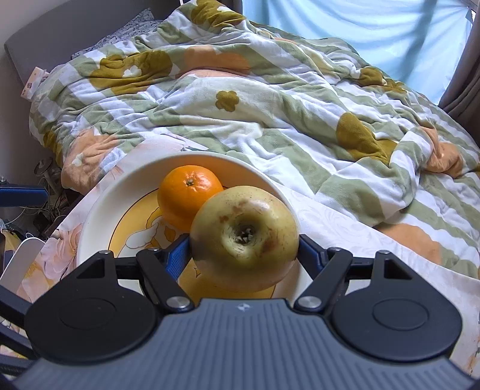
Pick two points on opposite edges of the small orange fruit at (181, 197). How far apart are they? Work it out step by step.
Actual size ≈ 5.6 cm
Endpoints: (164, 219), (205, 168)
Size in pixels = √((205 − 164)² + (219 − 168)²) = 65 px
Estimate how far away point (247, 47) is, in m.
0.616
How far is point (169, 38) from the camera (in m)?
0.735
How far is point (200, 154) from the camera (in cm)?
21.0
